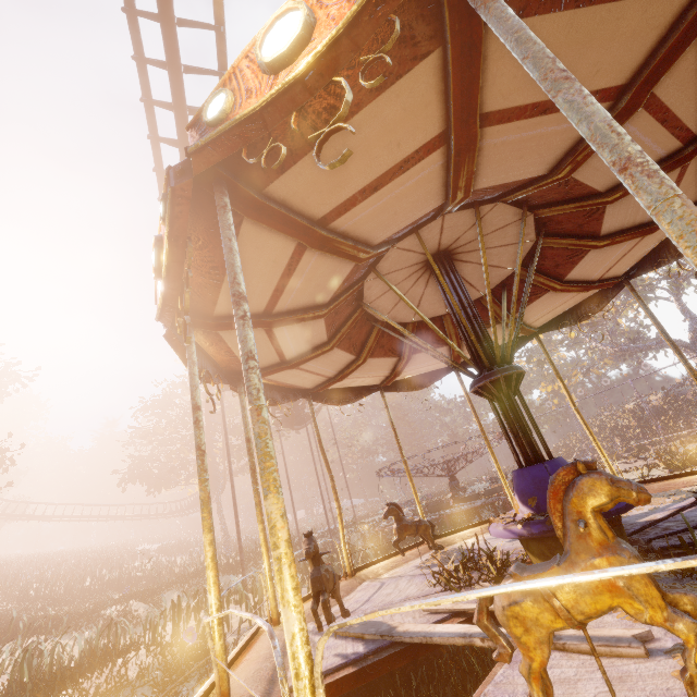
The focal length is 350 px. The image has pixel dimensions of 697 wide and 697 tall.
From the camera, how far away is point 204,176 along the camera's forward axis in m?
2.57

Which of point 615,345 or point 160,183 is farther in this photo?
point 615,345

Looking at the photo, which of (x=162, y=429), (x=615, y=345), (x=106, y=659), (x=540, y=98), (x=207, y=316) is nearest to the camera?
(x=540, y=98)

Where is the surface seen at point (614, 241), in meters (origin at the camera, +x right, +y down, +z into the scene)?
(3.75, -1.51, 4.91)

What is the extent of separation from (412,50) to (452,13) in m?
0.27

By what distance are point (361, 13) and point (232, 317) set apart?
9.93 ft

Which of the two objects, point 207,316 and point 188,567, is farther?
point 188,567

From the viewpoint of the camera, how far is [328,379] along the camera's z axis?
683 cm

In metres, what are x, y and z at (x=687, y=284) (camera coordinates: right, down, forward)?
(47.73, -8.96, 49.03)

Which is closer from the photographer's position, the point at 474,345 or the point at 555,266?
the point at 474,345

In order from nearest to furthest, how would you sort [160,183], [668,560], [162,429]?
1. [668,560]
2. [160,183]
3. [162,429]

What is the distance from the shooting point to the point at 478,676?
530cm

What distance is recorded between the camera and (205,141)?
2.21 metres

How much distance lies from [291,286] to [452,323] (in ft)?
13.0

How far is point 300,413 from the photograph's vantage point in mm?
24422

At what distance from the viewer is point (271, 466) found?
1.74 metres

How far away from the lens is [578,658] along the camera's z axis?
2078 mm

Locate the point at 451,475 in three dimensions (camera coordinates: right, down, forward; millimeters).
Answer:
(6977, 8601, 23625)

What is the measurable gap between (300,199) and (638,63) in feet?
8.96

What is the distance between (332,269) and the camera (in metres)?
3.83

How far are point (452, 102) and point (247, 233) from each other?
186cm

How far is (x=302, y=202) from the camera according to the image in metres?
2.90

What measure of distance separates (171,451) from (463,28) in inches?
1371
